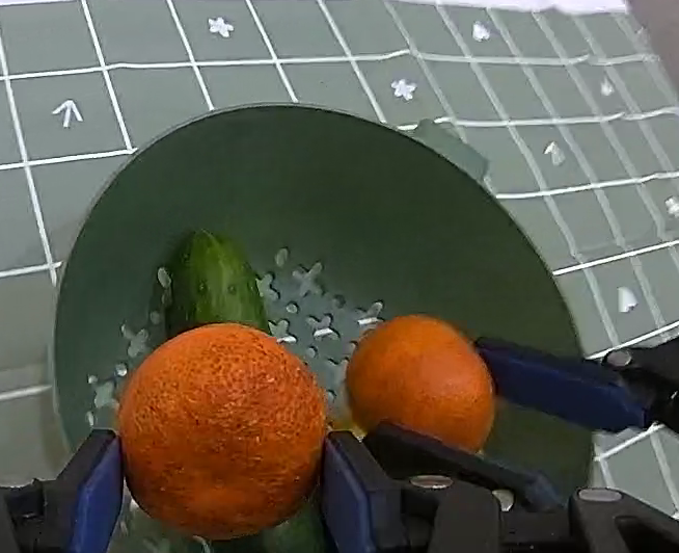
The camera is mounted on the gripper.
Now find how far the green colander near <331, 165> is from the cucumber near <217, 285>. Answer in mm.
Best guess: 65 millimeters.
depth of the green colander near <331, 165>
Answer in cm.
Estimated at 30.2 centimeters.
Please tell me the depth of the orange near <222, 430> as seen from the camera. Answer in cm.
Close to 13.7 centimeters.
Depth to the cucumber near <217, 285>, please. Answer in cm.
The depth is 28.4 centimeters.
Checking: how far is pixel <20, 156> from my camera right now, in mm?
About 310 millimeters.
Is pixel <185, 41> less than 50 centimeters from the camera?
Yes
